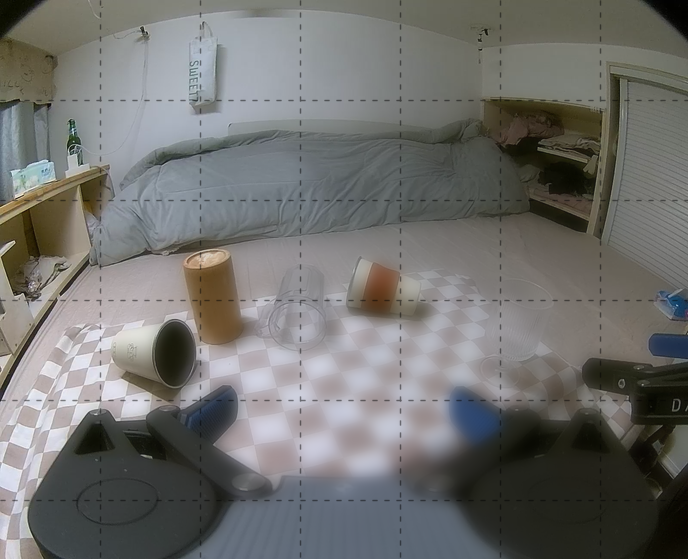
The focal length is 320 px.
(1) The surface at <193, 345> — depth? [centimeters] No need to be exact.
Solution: Approx. 38 cm
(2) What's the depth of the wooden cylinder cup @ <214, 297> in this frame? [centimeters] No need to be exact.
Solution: Approx. 39 cm
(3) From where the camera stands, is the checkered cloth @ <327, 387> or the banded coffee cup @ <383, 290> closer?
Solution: The checkered cloth
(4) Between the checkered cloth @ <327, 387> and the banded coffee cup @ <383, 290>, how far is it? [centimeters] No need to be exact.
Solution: Approx. 17 cm
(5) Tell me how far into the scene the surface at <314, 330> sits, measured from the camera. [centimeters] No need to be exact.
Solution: Approx. 45 cm
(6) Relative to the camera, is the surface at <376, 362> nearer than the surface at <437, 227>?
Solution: Yes
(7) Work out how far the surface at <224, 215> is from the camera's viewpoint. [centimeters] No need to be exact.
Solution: Approx. 93 cm
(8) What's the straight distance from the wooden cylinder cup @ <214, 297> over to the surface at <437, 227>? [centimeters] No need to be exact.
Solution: Approx. 95 cm
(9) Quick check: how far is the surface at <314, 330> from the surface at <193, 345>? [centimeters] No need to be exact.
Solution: Approx. 17 cm
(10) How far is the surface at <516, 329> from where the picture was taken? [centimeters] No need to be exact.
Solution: Approx. 32 cm
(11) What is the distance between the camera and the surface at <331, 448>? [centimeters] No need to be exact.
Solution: Approx. 29 cm
